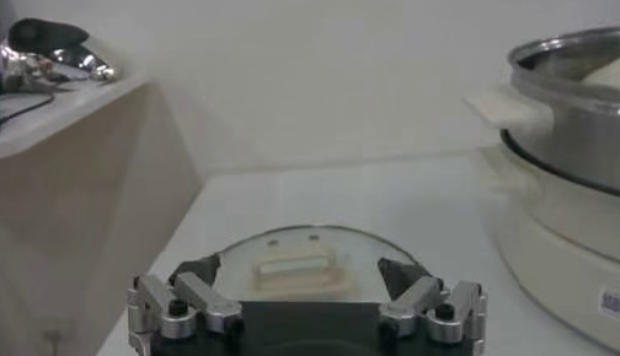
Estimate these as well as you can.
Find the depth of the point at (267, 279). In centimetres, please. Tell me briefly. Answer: About 41.7 centimeters from the camera.
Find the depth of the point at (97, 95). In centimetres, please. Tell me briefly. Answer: About 56.4 centimeters from the camera.
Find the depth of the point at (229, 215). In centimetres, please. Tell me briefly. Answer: About 61.5 centimeters from the camera.
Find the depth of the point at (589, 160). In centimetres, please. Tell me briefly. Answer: About 30.1 centimeters from the camera.
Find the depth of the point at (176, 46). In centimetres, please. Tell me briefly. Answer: About 66.9 centimeters from the camera.
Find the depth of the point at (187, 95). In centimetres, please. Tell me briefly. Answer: About 70.5 centimeters from the camera.
